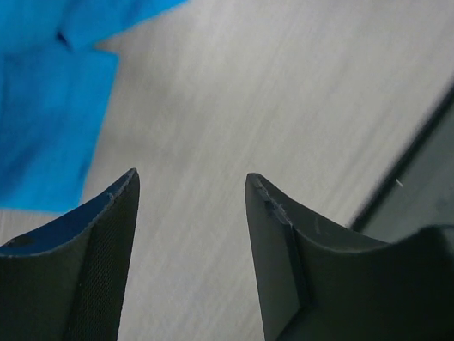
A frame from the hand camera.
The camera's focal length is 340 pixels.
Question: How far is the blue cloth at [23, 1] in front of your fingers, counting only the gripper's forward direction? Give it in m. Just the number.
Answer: 0.059

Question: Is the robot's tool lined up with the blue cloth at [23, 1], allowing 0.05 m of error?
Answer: nope

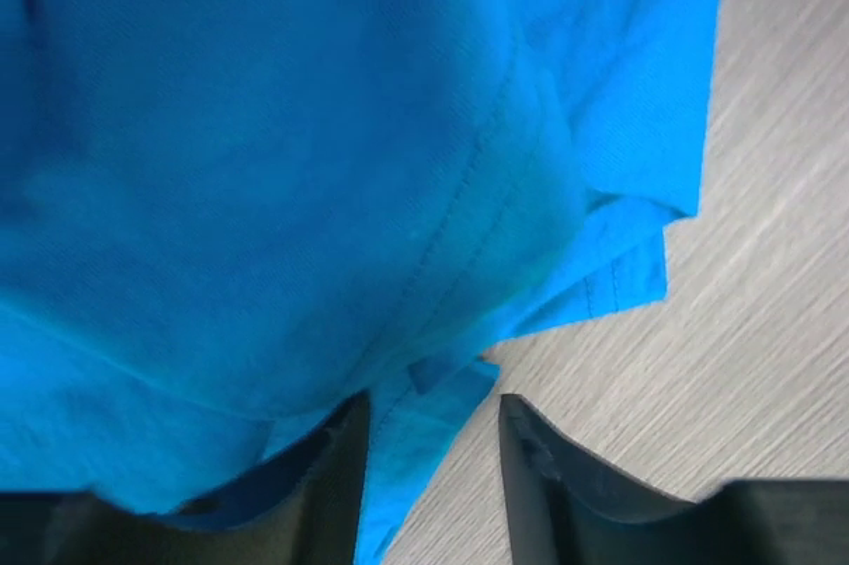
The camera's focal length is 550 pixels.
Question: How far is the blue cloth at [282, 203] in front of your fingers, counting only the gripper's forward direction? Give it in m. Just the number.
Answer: 0.009

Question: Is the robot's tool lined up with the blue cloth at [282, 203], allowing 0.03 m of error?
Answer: nope

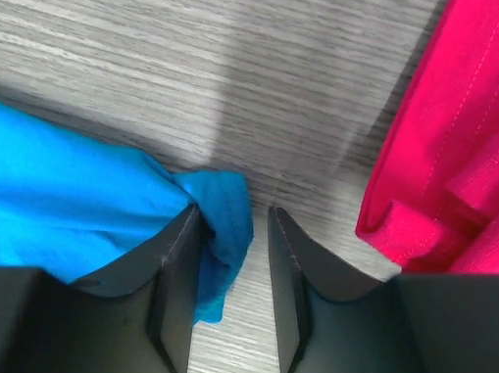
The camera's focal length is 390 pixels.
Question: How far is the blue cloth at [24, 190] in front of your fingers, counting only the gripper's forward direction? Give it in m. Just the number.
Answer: 0.009

